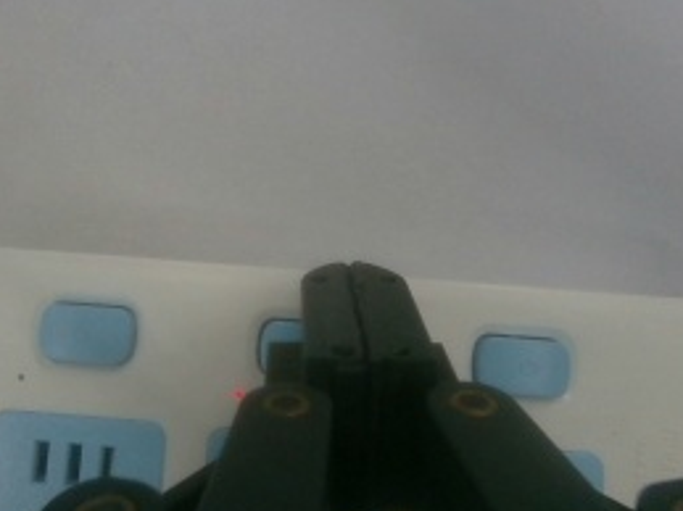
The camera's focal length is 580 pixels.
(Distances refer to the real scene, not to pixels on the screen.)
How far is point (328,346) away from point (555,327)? 5.7cm
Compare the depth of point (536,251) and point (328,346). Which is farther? point (536,251)
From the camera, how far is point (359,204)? 14.6cm
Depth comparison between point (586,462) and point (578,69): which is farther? point (578,69)
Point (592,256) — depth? 15.0cm
